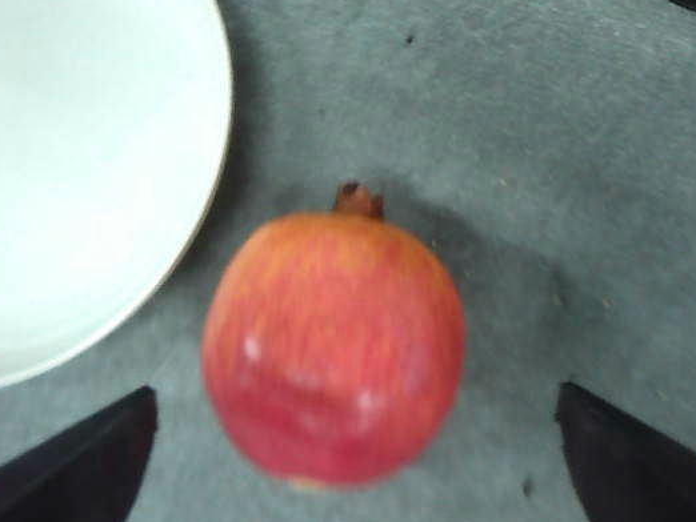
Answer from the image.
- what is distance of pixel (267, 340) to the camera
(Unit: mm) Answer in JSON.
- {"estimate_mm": 146}
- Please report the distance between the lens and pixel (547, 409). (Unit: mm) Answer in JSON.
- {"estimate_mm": 202}
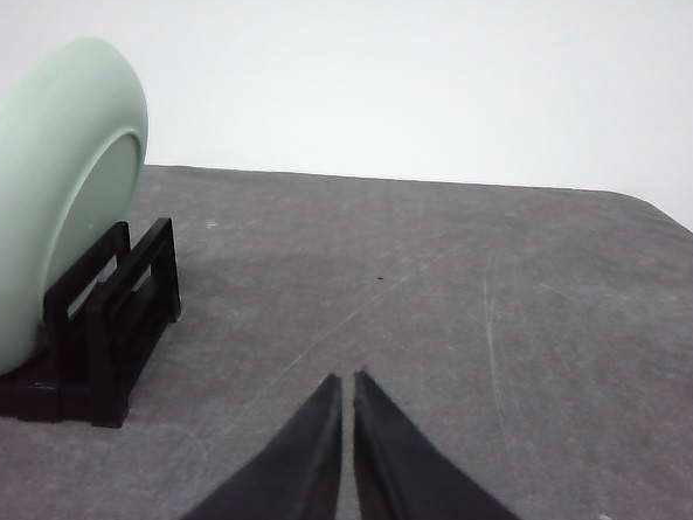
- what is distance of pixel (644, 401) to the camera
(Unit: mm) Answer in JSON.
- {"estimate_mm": 344}
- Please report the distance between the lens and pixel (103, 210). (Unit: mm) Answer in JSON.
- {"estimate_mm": 315}
